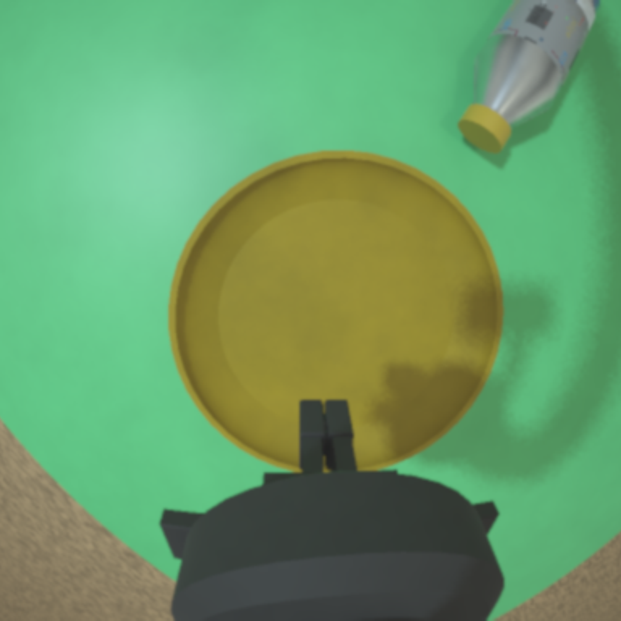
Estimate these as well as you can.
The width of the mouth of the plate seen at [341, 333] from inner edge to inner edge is 20.0 cm.
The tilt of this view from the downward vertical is 14 degrees.
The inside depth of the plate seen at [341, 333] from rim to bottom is 2.1 cm.
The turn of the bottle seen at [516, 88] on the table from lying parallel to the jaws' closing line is 57 degrees.
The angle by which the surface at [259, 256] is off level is 0 degrees.
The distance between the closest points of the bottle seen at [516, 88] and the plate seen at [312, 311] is 3.8 cm.
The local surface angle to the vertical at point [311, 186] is 59 degrees.
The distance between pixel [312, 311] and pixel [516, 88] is 18.4 cm.
